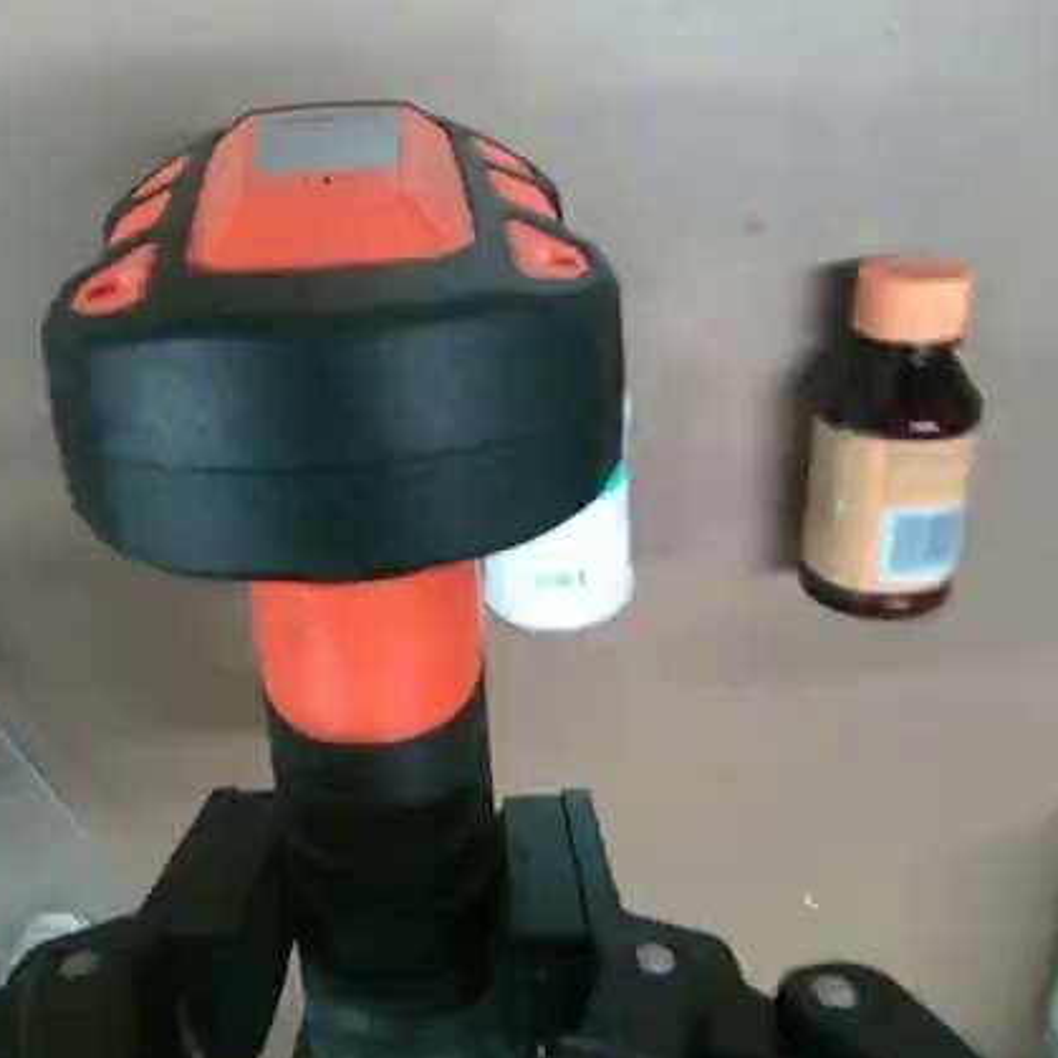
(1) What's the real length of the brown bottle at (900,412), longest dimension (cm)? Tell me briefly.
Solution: Around 10.0 centimeters long.
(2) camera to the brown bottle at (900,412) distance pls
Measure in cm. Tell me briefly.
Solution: The brown bottle at (900,412) sits about 26.3 centimeters away.
